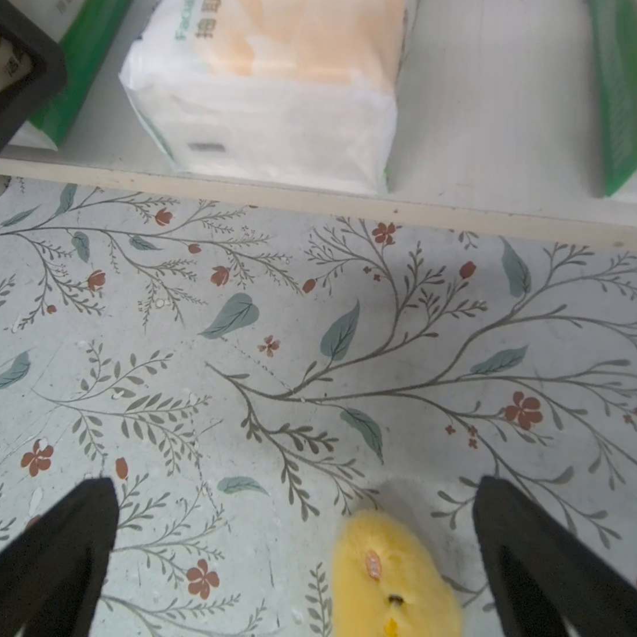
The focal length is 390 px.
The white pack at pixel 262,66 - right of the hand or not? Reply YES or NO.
NO

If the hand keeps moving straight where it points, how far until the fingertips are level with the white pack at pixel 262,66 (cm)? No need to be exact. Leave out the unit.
6

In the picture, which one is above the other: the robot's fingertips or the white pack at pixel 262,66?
the white pack at pixel 262,66

